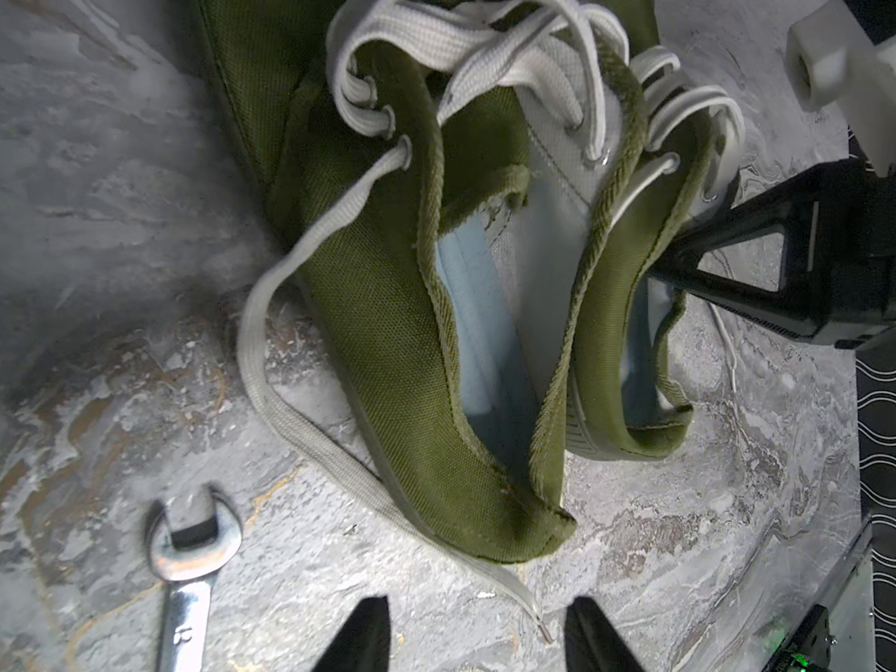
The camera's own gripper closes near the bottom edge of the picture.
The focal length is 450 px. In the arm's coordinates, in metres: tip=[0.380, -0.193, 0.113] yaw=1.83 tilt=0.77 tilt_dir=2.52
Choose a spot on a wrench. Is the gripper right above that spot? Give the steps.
Wrench: pixel (181, 564)
Where the gripper would land: (327, 507)
Error right in the image ≈ -0.049 m
Error up in the image ≈ -0.008 m
Image right, in the arm's axes = (cos(yaw), sin(yaw)) = (cos(1.83), sin(1.83)) = (-0.256, 0.967)
Image up, in the arm's axes = (-sin(yaw), cos(yaw)) = (-0.967, -0.256)
Move = error right × image right + error up × image up = -0.049 × (-0.256, 0.967) + (-0.008) × (-0.967, -0.256) = (0.020, -0.045) m
Target = tip + move = (0.380, -0.193) + (0.020, -0.045) = (0.400, -0.238) m
Length of the move = √(0.020² + (-0.045)²) = 0.049 m
Lined up (within 0.02 m)? 0.049 ≥ 0.02, so no
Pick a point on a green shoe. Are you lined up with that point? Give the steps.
Green shoe: pixel (470, 206)
Where the gripper would land: (327, 507)
Error right in the image ≈ 0.015 m
Error up in the image ≈ 0.093 m
Image right, in the arm's axes = (cos(yaw), sin(yaw)) = (cos(1.83), sin(1.83)) = (-0.256, 0.967)
Image up, in the arm's axes = (-sin(yaw), cos(yaw)) = (-0.967, -0.256)
Move = error right × image right + error up × image up = 0.015 × (-0.256, 0.967) + 0.093 × (-0.967, -0.256) = (-0.094, -0.009) m
Target = tip + move = (0.380, -0.193) + (-0.094, -0.009) = (0.286, -0.202) m
Length of the move = √((-0.094)² + (-0.009)²) = 0.094 m
Lined up (within 0.02 m)? 0.094 ≥ 0.02, so no
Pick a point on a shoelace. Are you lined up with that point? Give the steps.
Shoelace: pixel (452, 42)
Where the gripper would land: (327, 507)
Error right in the image ≈ 0.006 m
Error up in the image ≈ 0.130 m
Image right, in the arm's axes = (cos(yaw), sin(yaw)) = (cos(1.83), sin(1.83)) = (-0.256, 0.967)
Image up, in the arm's axes = (-sin(yaw), cos(yaw)) = (-0.967, -0.256)
Move = error right × image right + error up × image up = 0.006 × (-0.256, 0.967) + 0.130 × (-0.967, -0.256) = (-0.127, -0.027) m
Target = tip + move = (0.380, -0.193) + (-0.127, -0.027) = (0.253, -0.220) m
Length of the move = √((-0.127)² + (-0.027)²) = 0.130 m
Lined up (within 0.02 m)? 0.130 ≥ 0.02, so no
